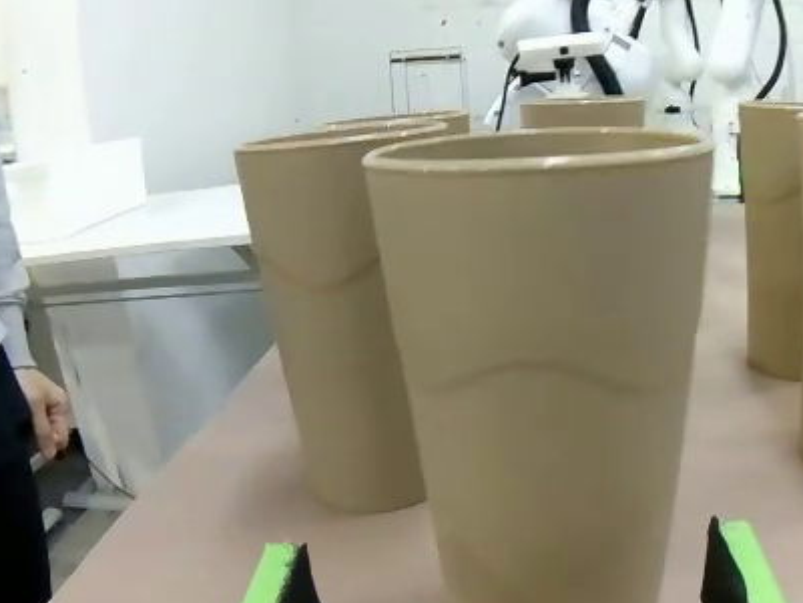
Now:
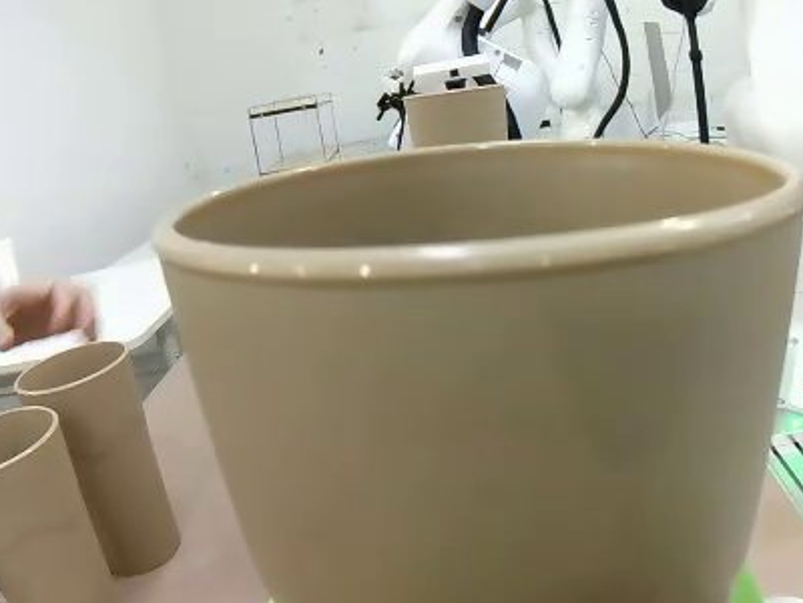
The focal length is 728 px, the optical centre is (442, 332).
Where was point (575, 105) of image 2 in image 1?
[729, 79]
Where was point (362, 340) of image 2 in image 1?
moved
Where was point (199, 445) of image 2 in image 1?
hidden
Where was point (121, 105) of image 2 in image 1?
[242, 47]
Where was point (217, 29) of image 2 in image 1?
out of view
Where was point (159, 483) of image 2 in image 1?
hidden
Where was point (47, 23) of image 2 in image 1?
out of view
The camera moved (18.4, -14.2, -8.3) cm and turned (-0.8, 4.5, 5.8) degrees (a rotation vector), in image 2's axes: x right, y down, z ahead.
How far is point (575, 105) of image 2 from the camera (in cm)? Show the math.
Same point in image 1: (729, 79)
Lens distortion: too large to triangulate
Estimated depth: about 184.4 cm
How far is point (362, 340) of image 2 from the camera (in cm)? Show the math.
Same point in image 1: it moved, so can't triangulate
Estimated depth: about 5.9 cm
